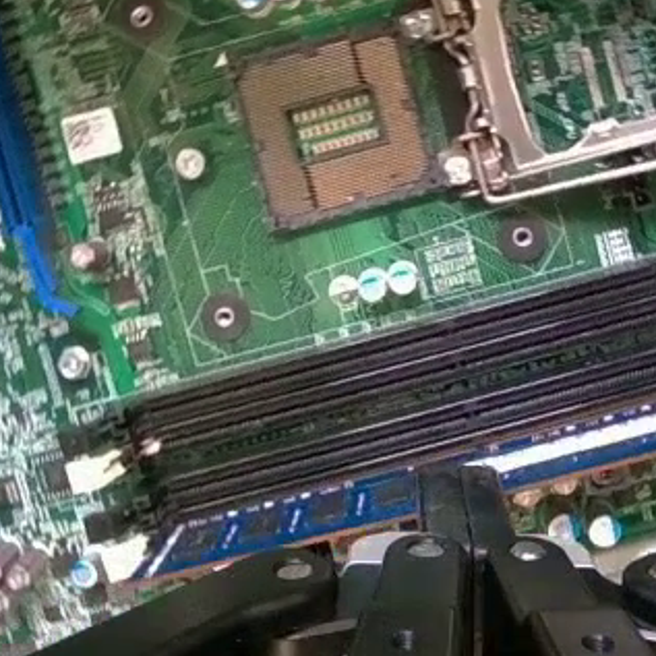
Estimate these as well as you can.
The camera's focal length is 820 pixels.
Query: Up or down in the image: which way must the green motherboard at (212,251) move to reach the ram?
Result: down
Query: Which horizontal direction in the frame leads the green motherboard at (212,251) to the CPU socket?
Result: right
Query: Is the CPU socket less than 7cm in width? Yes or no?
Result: yes
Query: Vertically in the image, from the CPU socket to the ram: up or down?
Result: down
